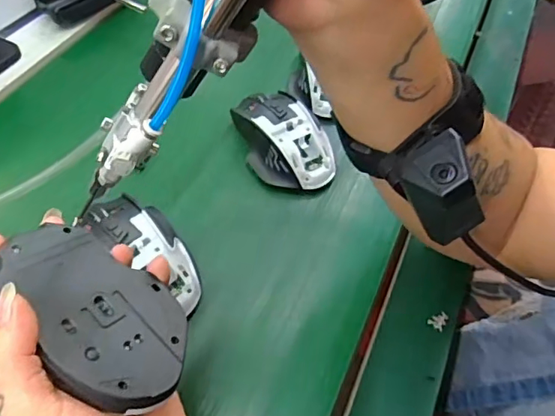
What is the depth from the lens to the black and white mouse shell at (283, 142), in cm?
47.2
